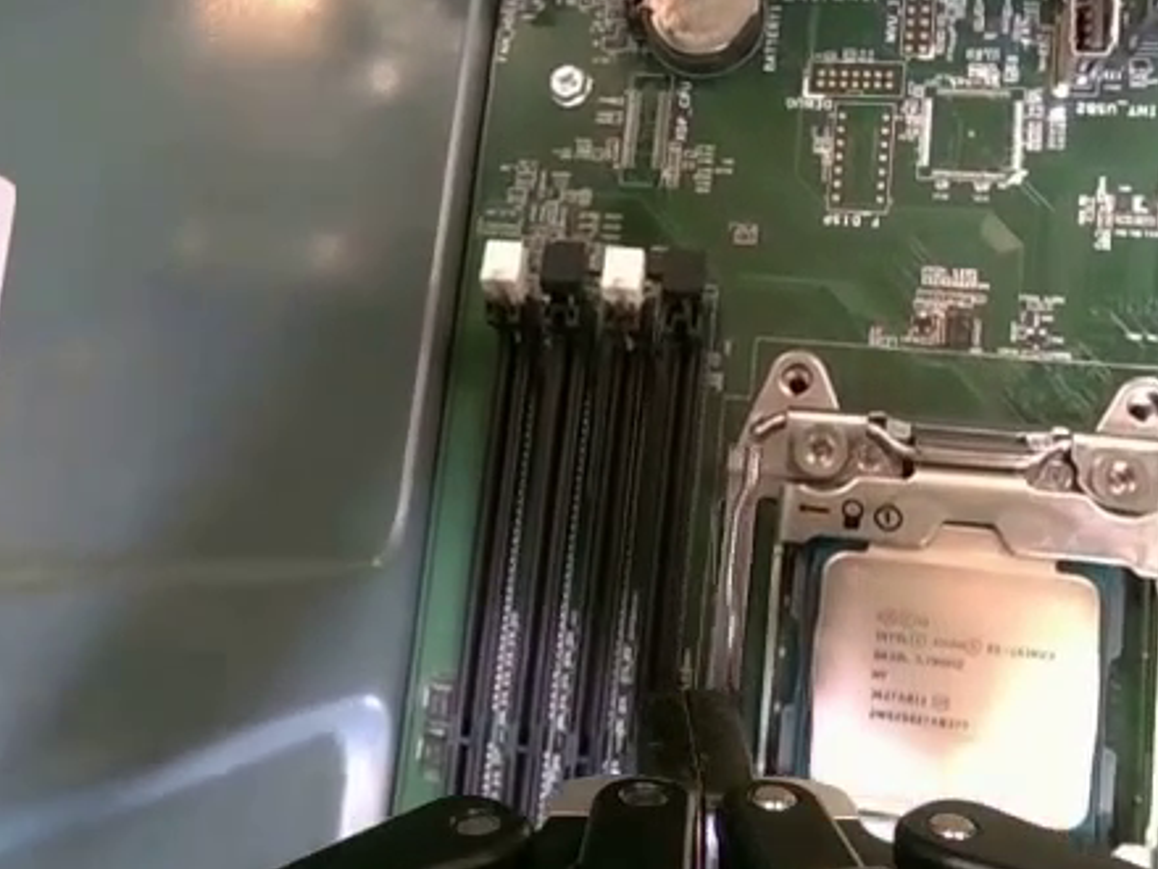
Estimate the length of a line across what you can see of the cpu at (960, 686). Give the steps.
True size ~ 4.3 cm
Opposite edges: (812, 673), (1098, 698)
Apparent size = sqrt((1098 - 812)**2 + (698 - 673)**2) = 287 px
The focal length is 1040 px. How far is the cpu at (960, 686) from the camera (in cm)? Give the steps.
Depth = focal length * true size / apparent size = 1040 * 4.3 / 287 = 15.6 cm
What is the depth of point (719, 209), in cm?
18.4
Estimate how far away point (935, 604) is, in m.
0.161
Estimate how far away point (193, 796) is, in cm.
13.0
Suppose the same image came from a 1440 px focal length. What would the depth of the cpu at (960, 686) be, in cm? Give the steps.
Depth = focal length * true size / apparent size = 1440 * 4.3 / 287 = 21.6 cm
